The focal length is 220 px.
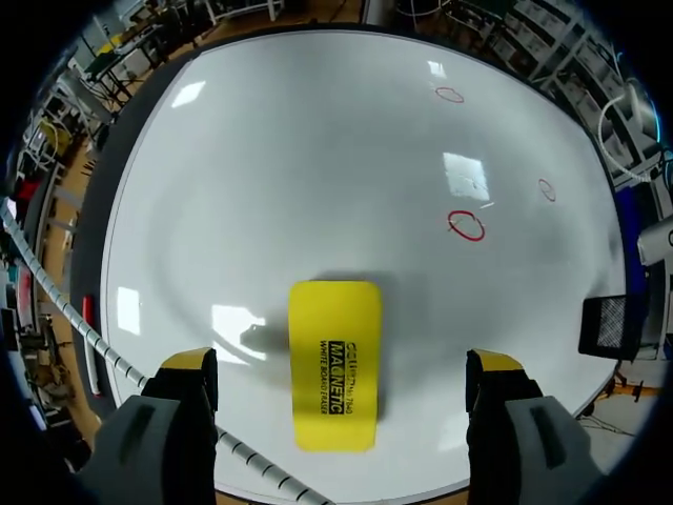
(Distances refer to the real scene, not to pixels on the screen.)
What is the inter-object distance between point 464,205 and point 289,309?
0.15 meters

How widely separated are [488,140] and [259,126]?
0.22 meters

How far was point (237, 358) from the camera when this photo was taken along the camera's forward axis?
0.13 m

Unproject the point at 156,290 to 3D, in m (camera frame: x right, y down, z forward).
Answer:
(-0.154, 0.028, 0.135)

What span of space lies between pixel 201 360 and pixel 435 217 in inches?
6.54

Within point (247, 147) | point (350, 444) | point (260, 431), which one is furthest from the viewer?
point (247, 147)

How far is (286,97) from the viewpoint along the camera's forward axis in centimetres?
16.8

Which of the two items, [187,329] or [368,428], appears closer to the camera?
[368,428]

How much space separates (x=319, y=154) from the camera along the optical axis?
15.7 centimetres

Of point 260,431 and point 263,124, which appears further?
point 263,124

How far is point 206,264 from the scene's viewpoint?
0.14m

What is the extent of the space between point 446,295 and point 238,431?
191mm

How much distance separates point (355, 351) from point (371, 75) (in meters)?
0.26

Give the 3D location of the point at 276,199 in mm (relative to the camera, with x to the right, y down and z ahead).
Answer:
(-47, -41, 150)

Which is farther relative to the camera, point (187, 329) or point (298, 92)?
point (298, 92)

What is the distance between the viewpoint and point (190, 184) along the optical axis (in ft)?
0.49

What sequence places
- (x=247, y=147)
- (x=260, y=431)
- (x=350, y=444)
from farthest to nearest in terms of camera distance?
(x=247, y=147) → (x=260, y=431) → (x=350, y=444)

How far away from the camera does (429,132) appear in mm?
165

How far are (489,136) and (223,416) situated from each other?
1.167ft

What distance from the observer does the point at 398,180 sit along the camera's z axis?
0.15 meters

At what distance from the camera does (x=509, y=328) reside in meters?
0.14

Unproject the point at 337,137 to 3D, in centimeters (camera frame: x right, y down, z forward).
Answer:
(-0.4, -9.6, 16.0)

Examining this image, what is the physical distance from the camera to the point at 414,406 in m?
0.13
